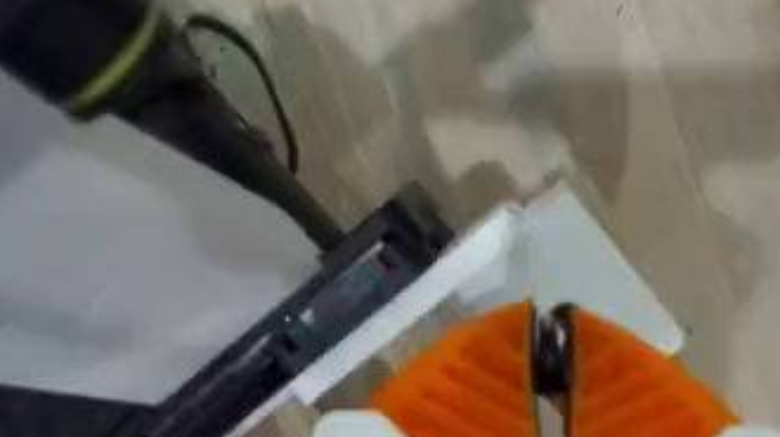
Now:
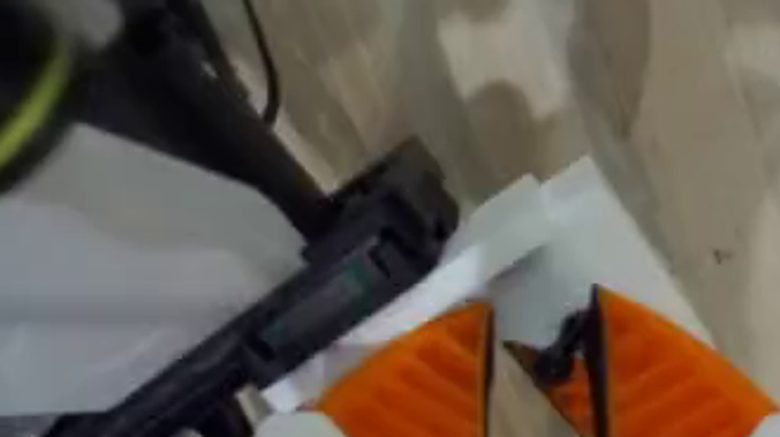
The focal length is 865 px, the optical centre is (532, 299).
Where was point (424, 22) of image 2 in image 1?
[413, 119]
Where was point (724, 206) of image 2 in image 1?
[684, 285]
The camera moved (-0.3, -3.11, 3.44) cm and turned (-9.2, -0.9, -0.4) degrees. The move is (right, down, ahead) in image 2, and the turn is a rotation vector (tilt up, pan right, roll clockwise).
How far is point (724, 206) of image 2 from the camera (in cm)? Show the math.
Same point in image 1: (684, 285)
Lens distortion: small
Without the rotation = (684, 285) rotated by (9.2, 0.9, 0.4) degrees = (701, 145)
Shift in y = 145 - 206 = -61 px
Pixels from centre = 145 - 299 = -154 px
Depth = (focal length * move down - pixels from centre * move ahead) / shift = (865 * (-3.11) - (-154) * 3.44) / (-61) = (-2690.15 - (-529.76)) / (-61) = -2160.39 / (-61) = 35.4 cm
